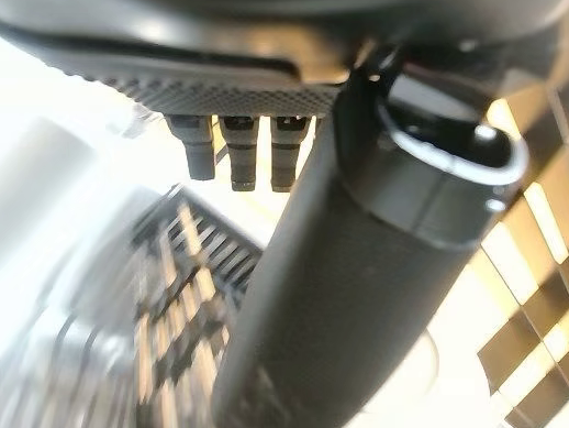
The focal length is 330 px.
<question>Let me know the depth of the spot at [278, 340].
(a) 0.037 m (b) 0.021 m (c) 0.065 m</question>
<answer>(c)</answer>
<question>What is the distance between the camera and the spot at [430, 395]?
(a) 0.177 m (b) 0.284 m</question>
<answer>(b)</answer>
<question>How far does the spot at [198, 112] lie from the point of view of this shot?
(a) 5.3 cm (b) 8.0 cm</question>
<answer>(b)</answer>
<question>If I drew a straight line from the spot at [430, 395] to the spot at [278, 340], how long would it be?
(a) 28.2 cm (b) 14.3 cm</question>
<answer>(a)</answer>
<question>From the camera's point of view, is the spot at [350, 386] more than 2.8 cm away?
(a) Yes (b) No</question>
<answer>(a)</answer>
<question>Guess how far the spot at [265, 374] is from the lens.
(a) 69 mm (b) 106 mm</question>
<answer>(a)</answer>
